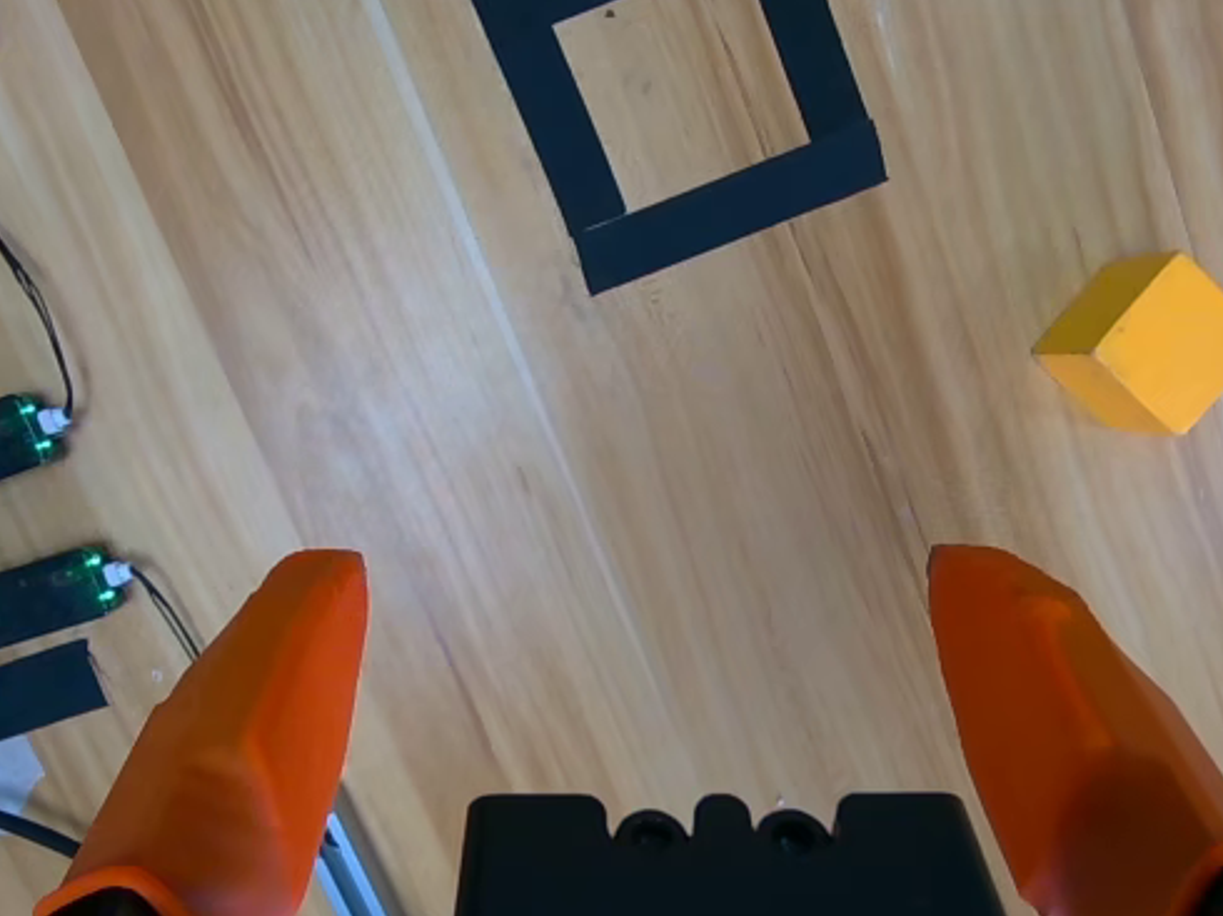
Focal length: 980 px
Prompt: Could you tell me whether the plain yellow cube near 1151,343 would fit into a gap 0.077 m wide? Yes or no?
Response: yes

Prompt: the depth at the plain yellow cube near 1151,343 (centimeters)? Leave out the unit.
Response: 28.4

